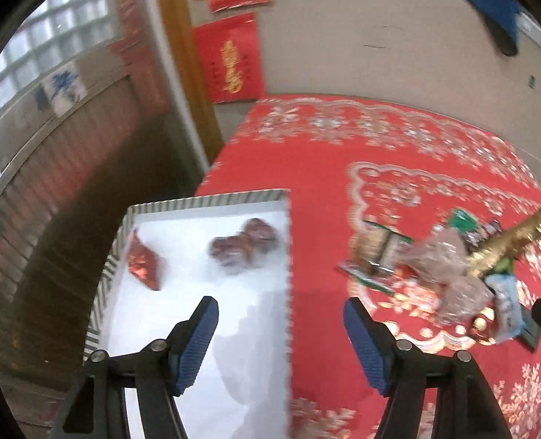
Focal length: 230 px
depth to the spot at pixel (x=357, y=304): 9.8 cm
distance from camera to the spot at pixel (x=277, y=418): 13.8 cm
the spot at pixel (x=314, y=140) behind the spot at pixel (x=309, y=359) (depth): 21.0 cm
